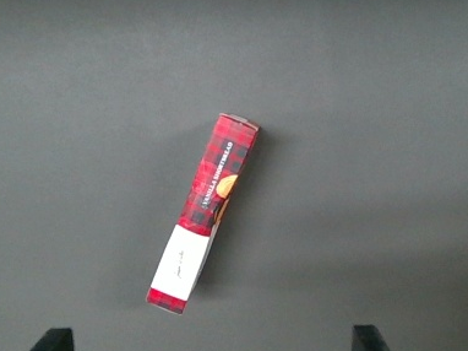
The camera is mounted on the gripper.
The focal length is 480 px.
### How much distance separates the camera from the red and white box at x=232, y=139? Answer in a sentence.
Its depth is about 48 cm.

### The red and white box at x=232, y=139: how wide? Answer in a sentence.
I'd estimate 4 cm.

